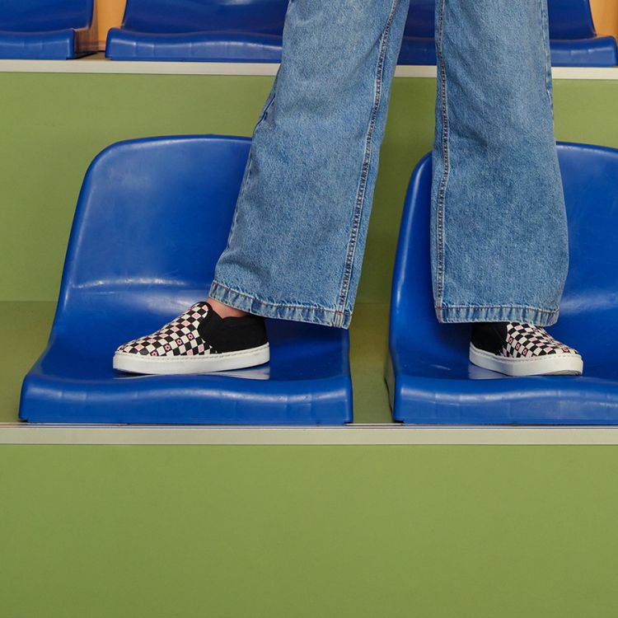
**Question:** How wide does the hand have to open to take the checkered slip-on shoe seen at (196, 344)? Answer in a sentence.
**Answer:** The real-world width of the checkered slip-on shoe seen at (196, 344) is close to 0.1m.

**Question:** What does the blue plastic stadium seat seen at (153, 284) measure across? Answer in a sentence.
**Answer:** The estimated width of the blue plastic stadium seat seen at (153, 284) is 0.5m.

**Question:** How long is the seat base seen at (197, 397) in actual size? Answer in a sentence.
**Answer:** Judging from the image, the seat base seen at (197, 397) is about 0.4m long.

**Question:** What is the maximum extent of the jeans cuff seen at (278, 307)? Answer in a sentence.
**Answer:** Measured end to end, the jeans cuff seen at (278, 307) is approximately 0.2m.

